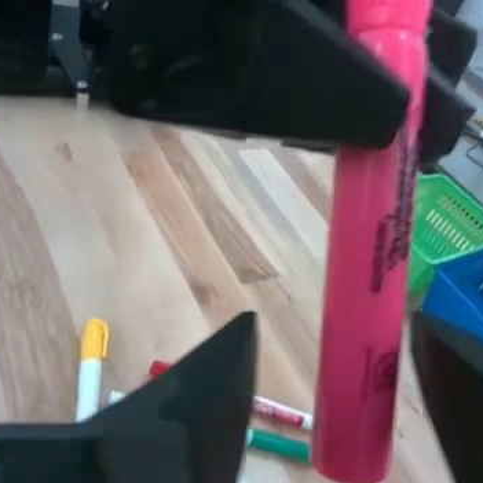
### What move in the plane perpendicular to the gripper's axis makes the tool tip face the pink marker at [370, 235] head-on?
Right by 0.005 m; up by 0.028 m.

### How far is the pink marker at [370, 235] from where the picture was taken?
0.086 m.

